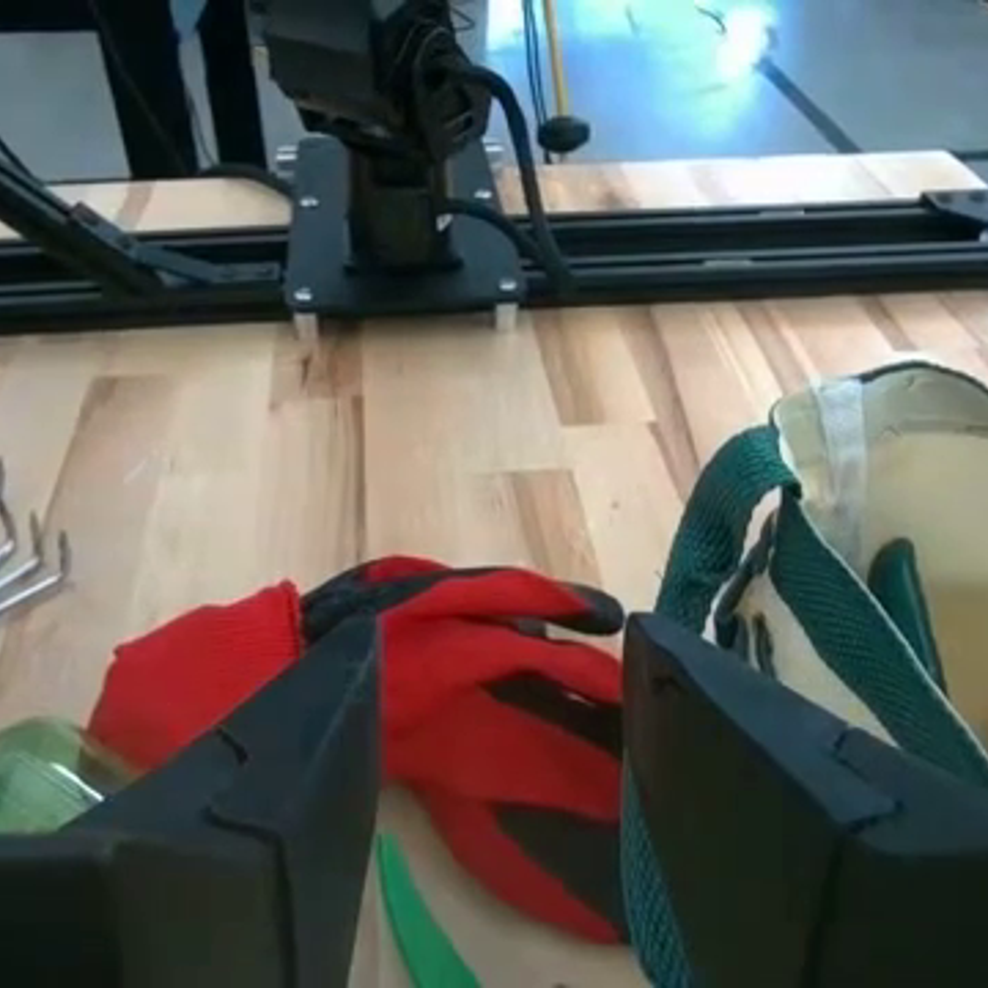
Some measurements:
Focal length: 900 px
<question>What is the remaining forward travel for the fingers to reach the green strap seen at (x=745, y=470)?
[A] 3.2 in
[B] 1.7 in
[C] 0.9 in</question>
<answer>A</answer>
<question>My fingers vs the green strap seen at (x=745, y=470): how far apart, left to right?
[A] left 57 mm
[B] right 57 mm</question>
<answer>B</answer>
